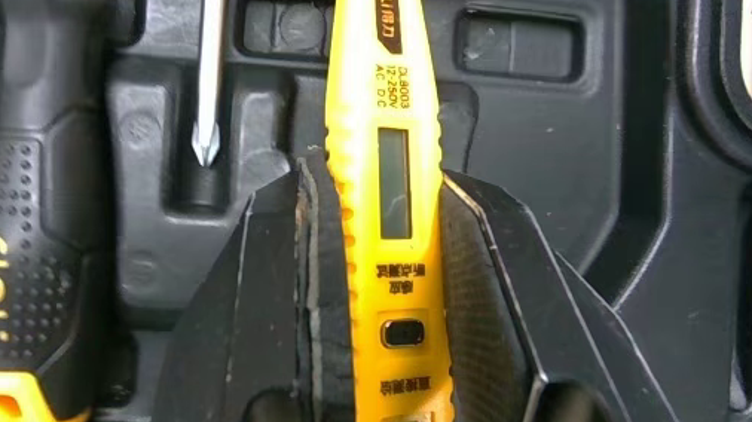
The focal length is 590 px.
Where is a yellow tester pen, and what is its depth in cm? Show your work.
Position in the image: (385, 150)
Endpoints: (329, 158), (440, 152)
Size in the image = √((440 − 329)² + (158 − 152)²) = 111 px
True size ≈ 1.8 cm
Depth = focal length × true size / size in the image = 590 × 1.8 / 111 = 9.6 cm
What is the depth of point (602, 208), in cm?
12.1
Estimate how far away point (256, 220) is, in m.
0.078
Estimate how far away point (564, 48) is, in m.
0.122
